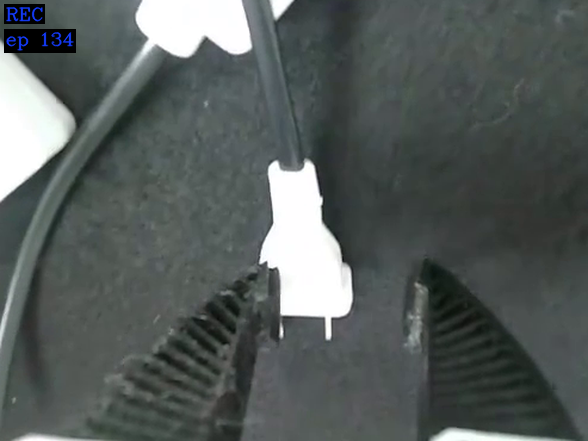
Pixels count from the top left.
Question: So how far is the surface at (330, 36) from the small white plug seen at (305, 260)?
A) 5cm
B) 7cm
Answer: A

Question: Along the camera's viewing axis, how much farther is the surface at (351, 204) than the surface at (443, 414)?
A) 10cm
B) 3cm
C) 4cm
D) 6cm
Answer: C

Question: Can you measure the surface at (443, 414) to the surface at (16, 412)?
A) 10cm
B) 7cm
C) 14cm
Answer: C

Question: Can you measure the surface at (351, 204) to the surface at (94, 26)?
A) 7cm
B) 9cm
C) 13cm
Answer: A

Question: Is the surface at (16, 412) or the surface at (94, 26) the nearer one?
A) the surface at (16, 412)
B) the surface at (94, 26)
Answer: B

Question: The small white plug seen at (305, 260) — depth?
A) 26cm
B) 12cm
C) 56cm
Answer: B

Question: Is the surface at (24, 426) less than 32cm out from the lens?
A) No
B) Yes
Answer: B

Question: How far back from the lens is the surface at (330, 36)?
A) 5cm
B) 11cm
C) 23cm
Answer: B

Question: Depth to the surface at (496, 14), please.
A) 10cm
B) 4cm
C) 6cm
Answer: A

